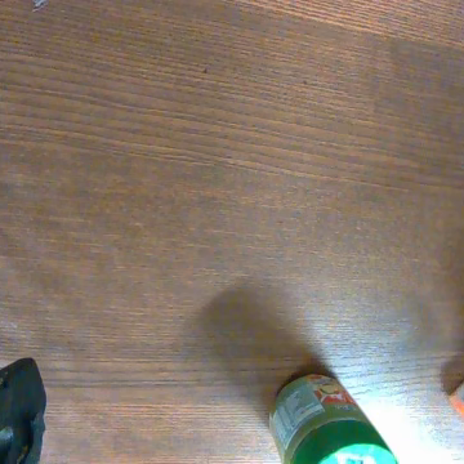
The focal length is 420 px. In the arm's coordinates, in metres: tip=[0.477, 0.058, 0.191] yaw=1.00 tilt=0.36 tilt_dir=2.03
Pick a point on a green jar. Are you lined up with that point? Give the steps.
Green jar: at (325, 433)
Where the gripper would land: (198, 238)
Gap right in the picture ≈ 0.072 m
Gap up in the picture ≈ -0.113 m
Picture right, in the arm's axes = (cos(yaw), sin(yaw)) = (cos(1.00), sin(1.00)) = (0.540, 0.841)
Picture up, in the arm's axes = (-sin(yaw), cos(yaw)) = (-0.841, 0.540)
Move = gap right × picture right + gap up × picture up = 0.072 × (0.540, 0.841) + (-0.113) × (-0.841, 0.540) = (0.134, 0.000) m
New position = tip + move = (0.477, 0.058) + (0.134, 0.000) = (0.611, 0.058) m
Distance to move = √(0.134² + 0.000²) = 0.134 m
Lined up (within 0.02 m)? 0.134 ≥ 0.02, so no
